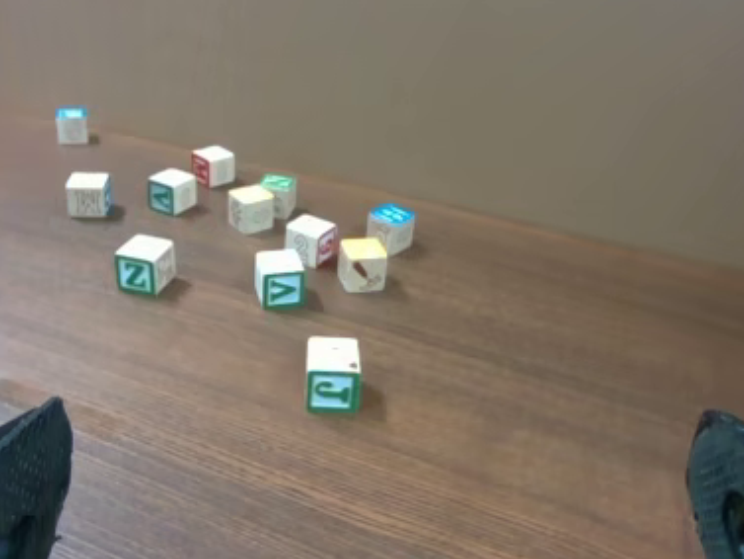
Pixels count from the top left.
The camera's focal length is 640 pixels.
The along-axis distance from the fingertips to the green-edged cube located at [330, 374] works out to 21.0 centimeters.
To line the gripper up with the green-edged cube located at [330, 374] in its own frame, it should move 2.9 centimeters to the left and 15.9 centimeters down.
